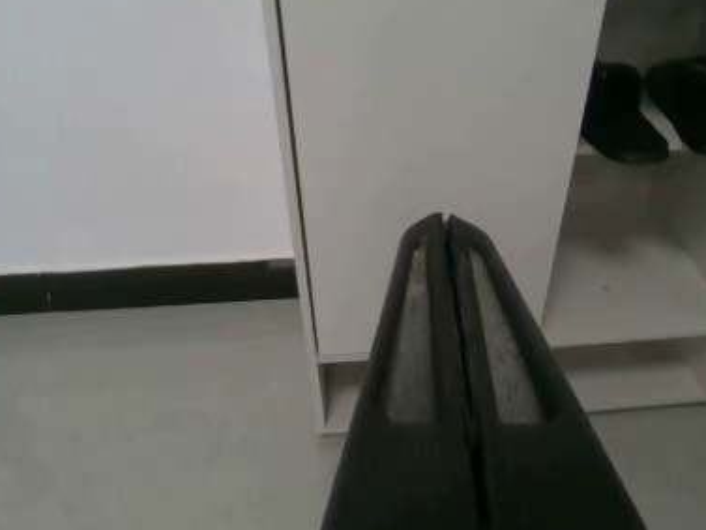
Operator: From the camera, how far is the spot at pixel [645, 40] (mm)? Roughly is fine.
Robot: about 689 mm
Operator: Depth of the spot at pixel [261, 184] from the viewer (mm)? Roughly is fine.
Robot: about 786 mm
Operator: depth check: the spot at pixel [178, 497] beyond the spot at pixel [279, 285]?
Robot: nope
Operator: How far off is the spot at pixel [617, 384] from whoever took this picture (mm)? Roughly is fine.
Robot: about 734 mm
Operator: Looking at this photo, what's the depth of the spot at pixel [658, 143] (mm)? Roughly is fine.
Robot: about 545 mm
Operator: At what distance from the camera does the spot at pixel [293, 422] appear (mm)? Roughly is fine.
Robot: about 735 mm
